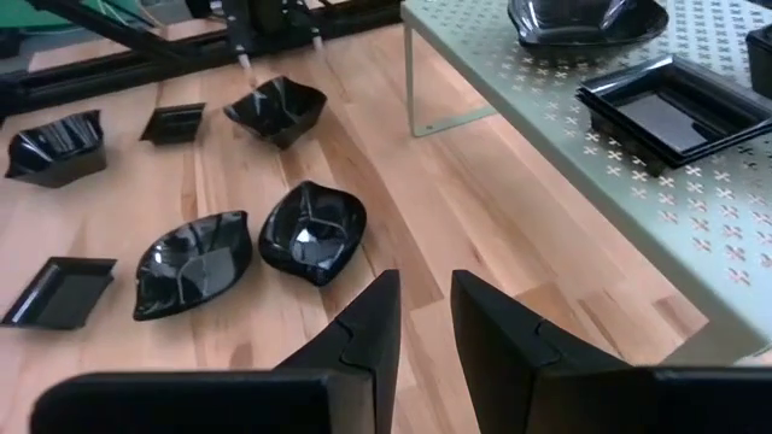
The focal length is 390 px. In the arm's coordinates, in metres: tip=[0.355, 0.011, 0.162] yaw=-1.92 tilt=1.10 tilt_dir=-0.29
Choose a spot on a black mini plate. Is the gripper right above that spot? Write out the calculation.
Black mini plate: pixel (54, 303)
Where the gripper would land: below the image
Offset right in the image ≈ -0.295 m
Offset up in the image ≈ 0.094 m
Image right, in the arm's axes = (cos(yaw), sin(yaw)) = (cos(-1.92), sin(-1.92)) = (-0.342, -0.940)
Image up, in the arm's axes = (-sin(yaw), cos(yaw)) = (0.940, -0.342)
Move = offset right × image right + offset up × image up = -0.295 × (-0.342, -0.940) + 0.094 × (0.940, -0.342) = (0.189, 0.245) m
Goal = tip + move = (0.355, 0.011) + (0.189, 0.245) = (0.544, 0.256) m
Distance to move = √(0.189² + 0.245²) = 0.309 m
Lined up (within 0.02 m)? 0.309 ≥ 0.02, so no
